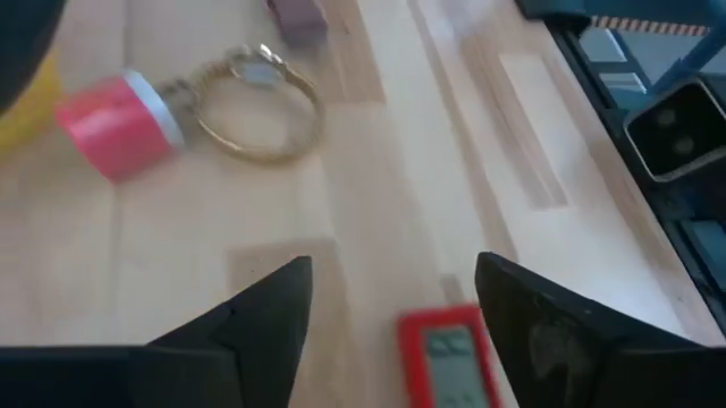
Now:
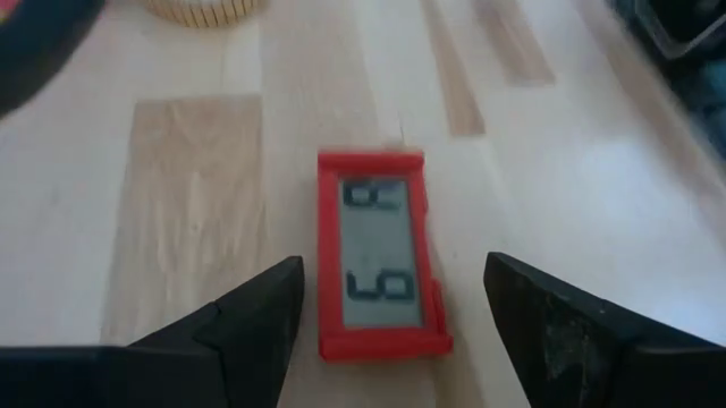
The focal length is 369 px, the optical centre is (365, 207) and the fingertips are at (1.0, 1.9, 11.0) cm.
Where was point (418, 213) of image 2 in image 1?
[484, 358]
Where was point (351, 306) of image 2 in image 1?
out of view
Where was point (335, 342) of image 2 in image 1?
out of view
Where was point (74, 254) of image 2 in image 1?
out of view
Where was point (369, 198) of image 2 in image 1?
[446, 348]
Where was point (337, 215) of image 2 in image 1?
[424, 368]
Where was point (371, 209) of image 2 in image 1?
[448, 357]
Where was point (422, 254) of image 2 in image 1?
[492, 394]
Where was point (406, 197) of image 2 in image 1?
[472, 344]
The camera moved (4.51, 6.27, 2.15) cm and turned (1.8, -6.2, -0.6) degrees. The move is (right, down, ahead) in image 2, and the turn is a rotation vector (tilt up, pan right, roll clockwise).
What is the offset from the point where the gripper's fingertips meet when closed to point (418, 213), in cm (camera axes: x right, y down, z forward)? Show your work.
Match in image 1: (484, 358)
Lens distortion: small
Without the rotation = (484, 358) rotated by (-1.8, 6.2, 0.6) degrees = (530, 380)
Disparity in y = 380 - 213 = 167 px
Pixels from centre = 380 - 207 = 173 px
Depth = (focal length × move down - pixels from centre × move ahead) / disparity = (369 × 6.27 - 173 × 2.15) / 167 = (2313.63 - 371.95) / 167 = 1941.68 / 167 = 11.6 cm
Right of the camera = (x - centre x) × depth / focal length = (418 - 365) × 11.6 / 369 = 1.7 cm
Down from the camera = (y - centre y) × depth / focal length = (213 - 207) × 11.6 / 369 = 0.2 cm
Offset = (right, down, depth) - fingertips = (1.7, 0.2, 11.6) - (1.0, 1.9, 11.0) = (0.7, -1.7, 0.6) cm
Between the fingers? maybe
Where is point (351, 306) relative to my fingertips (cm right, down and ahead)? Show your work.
Match in image 1: out of view, so can't triangulate
Depth by eye ≈ 10.1 cm
Right of the camera = (x - centre x) × depth / focal length = (351 - 365) × 10.1 / 369 = -0.4 cm
Down from the camera = (y - centre y) × depth / focal length = (306 - 207) × 10.1 / 369 = 2.7 cm
Offset = (right, down, depth) - fingertips = (-0.4, 2.7, 10.1) - (1.0, 1.9, 11.0) = (-1.4, 0.8, -0.9) cm
Between the fingers? yes
